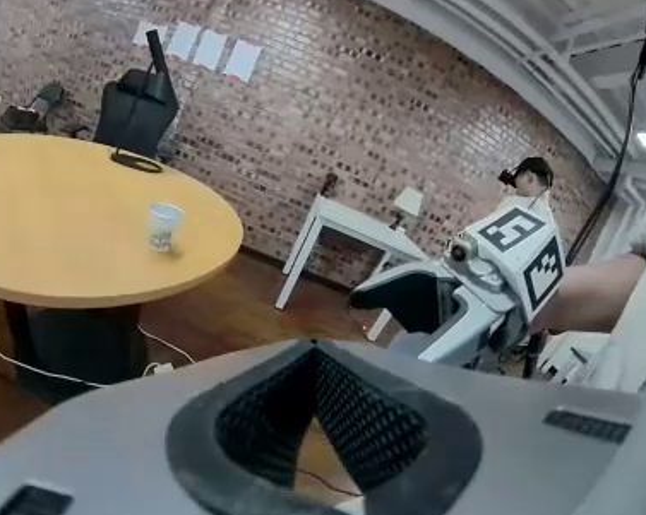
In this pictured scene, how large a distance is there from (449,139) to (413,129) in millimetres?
332

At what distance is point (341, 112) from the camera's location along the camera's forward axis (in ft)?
5.796

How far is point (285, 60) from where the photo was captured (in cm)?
158.9

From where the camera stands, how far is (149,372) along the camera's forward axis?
927 mm

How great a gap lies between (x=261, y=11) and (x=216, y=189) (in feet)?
4.863

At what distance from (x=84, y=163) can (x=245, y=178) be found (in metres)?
1.362

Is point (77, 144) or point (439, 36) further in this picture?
point (439, 36)

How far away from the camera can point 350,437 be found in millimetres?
88

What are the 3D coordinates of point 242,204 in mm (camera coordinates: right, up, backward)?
(-662, 430, -2028)

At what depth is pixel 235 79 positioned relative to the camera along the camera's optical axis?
1.625m

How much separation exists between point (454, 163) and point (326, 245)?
1298 millimetres

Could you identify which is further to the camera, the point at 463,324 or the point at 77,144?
the point at 77,144

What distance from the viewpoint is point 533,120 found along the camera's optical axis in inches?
71.85

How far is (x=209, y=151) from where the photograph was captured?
183.9cm

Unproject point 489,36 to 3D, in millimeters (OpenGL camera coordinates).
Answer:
(1279, 1592, -1329)

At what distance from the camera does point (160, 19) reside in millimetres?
1339

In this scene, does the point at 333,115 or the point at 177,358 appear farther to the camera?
the point at 333,115

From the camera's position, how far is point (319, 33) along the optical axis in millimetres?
1509

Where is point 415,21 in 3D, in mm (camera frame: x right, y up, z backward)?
(753, 1799, -1461)

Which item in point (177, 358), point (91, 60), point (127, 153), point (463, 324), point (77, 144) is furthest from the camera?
point (91, 60)

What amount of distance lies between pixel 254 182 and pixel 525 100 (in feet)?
8.259

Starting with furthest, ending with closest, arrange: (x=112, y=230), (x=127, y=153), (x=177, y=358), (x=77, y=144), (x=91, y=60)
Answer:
(x=91, y=60) → (x=177, y=358) → (x=127, y=153) → (x=77, y=144) → (x=112, y=230)

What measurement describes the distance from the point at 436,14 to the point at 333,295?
2.484 metres
